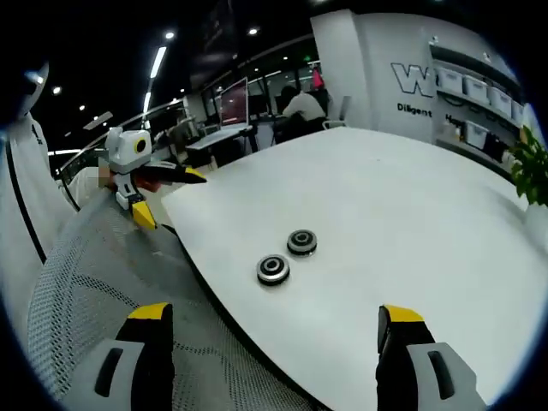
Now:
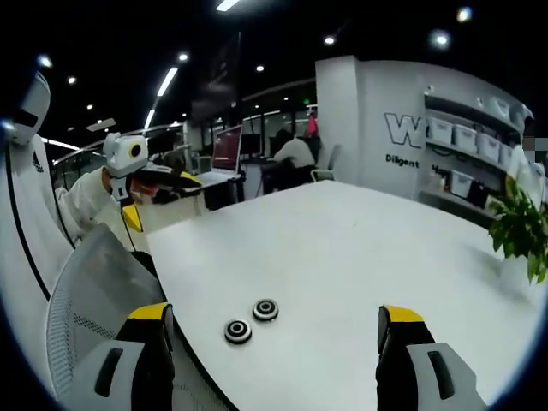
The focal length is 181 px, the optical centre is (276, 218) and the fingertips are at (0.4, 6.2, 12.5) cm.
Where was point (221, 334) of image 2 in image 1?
[253, 276]
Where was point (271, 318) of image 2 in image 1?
[308, 250]
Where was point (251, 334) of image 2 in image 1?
[288, 271]
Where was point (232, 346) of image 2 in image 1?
[267, 288]
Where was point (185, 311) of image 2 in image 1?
[209, 263]
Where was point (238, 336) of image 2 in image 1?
[273, 274]
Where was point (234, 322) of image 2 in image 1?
[267, 259]
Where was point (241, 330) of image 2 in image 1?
[277, 268]
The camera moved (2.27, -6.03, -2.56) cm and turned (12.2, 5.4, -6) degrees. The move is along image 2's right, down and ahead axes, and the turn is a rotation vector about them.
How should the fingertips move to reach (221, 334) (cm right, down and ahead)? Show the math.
In image 1: (253, 276)
Lens distortion: too large to triangulate
Depth by eye ≈ 23.7 cm
Right of the camera ≈ -8.8 cm
Down from the camera ≈ 18.5 cm
Offset = (right, down, depth) - fingertips = (-8.8, 18.5, 23.7) - (0.4, 6.2, 12.5) = (-9.2, 12.3, 11.2) cm
Between the fingers? no
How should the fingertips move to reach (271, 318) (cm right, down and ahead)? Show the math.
In image 1: (308, 250)
Lens distortion: too large to triangulate
Depth by eye ≈ 25.8 cm
Right of the camera ≈ -0.8 cm
Down from the camera ≈ 15.9 cm
Offset = (right, down, depth) - fingertips = (-0.8, 15.9, 25.8) - (0.4, 6.2, 12.5) = (-1.2, 9.7, 13.3) cm
Between the fingers? no
